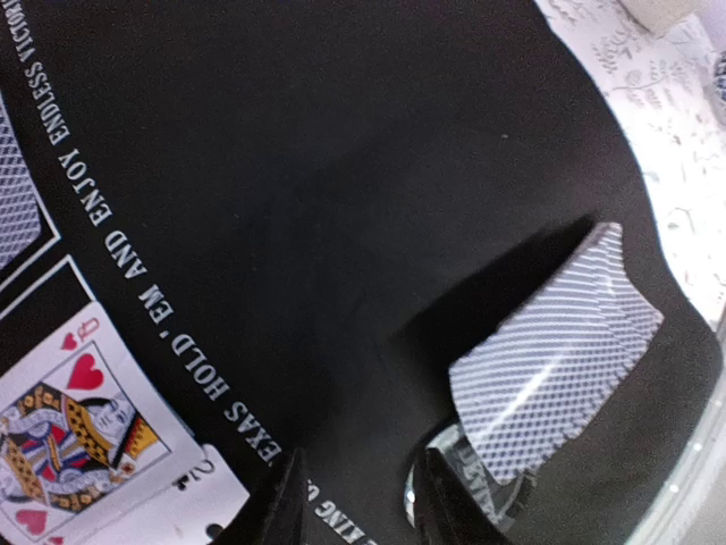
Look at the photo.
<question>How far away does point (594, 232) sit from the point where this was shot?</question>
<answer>About 6.2 in.</answer>
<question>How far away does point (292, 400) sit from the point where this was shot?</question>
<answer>About 4.7 in.</answer>
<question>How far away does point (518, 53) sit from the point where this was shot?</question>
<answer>About 6.3 in.</answer>
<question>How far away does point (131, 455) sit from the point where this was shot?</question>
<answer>About 3.8 in.</answer>
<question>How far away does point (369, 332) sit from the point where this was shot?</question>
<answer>About 5.0 in.</answer>
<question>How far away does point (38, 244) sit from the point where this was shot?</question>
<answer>About 3.7 in.</answer>
